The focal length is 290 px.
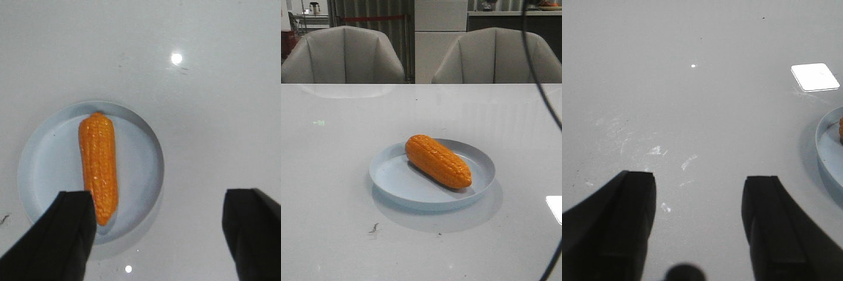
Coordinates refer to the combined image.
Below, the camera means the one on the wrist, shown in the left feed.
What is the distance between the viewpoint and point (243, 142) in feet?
1.245

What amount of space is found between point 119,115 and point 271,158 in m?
0.209

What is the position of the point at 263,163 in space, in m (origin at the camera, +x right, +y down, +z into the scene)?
(0.161, 0.029, 0.372)

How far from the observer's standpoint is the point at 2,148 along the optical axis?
0.394m

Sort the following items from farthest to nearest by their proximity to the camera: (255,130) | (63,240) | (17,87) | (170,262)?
1. (17,87)
2. (255,130)
3. (170,262)
4. (63,240)

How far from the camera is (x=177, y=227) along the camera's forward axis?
36.0 cm

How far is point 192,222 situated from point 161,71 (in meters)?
0.209

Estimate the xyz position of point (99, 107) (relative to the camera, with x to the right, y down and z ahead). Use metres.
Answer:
(-0.054, -0.044, 0.388)

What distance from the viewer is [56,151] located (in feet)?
1.275

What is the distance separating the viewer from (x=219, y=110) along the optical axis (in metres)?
0.390

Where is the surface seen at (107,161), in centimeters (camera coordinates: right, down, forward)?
(-3.9, 2.5, 34.7)

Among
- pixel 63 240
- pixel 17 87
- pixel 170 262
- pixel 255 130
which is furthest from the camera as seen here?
pixel 17 87

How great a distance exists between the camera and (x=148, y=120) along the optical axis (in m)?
0.392

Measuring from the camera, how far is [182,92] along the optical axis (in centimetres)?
39.9

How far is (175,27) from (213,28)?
5.6 cm

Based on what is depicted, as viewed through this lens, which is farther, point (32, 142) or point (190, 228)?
point (32, 142)

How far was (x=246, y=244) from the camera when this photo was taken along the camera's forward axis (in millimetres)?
86

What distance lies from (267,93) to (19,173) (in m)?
0.346

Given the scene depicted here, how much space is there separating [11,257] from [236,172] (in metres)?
0.334

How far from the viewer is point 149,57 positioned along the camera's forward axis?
41.3cm

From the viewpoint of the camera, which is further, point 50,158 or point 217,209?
point 50,158

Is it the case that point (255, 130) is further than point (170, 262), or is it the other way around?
point (255, 130)
